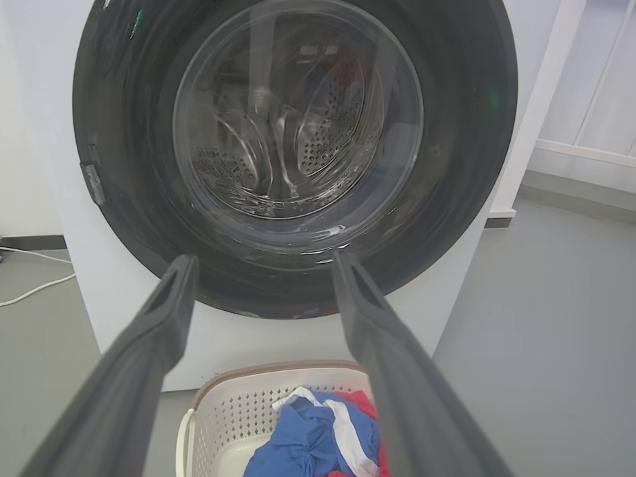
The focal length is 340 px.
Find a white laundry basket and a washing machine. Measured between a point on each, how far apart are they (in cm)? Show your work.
White laundry basket: at (229, 421), depth ≈ 53.6 cm
Washing machine: at (272, 133), depth ≈ 45.1 cm
Offset across the image ≈ 43.6 cm
Depth offset = 53.6 − 45.1 = 8.5 cm
Total distance = √(offset across the image² + depth offset²) = √(43.6² + 8.5²) = 44.4 cm
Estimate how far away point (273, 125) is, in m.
0.444
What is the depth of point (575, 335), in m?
0.796
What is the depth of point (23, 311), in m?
0.829
